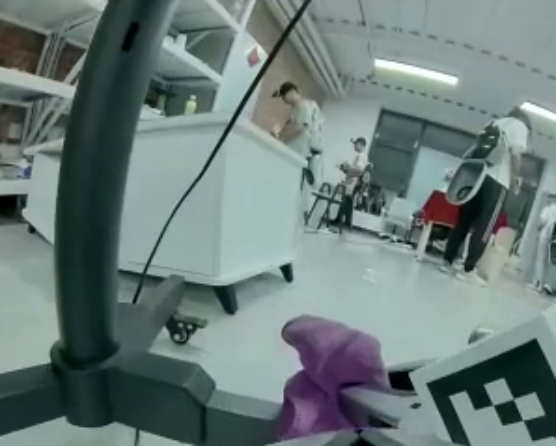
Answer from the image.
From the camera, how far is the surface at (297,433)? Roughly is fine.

18 centimetres

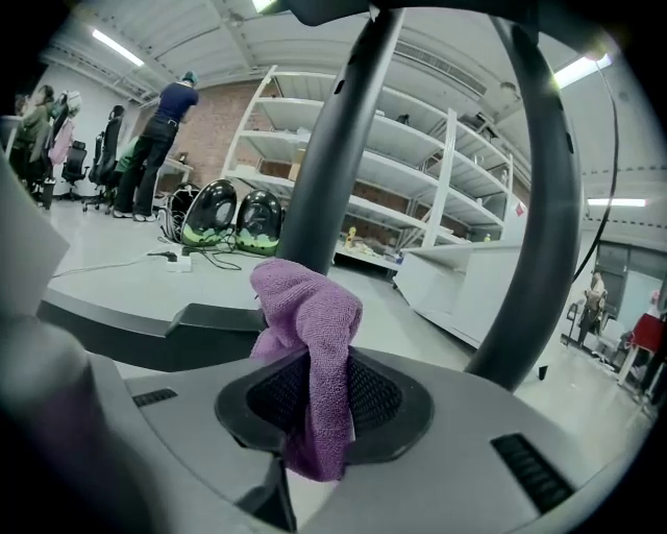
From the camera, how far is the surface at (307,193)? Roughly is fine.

11 centimetres

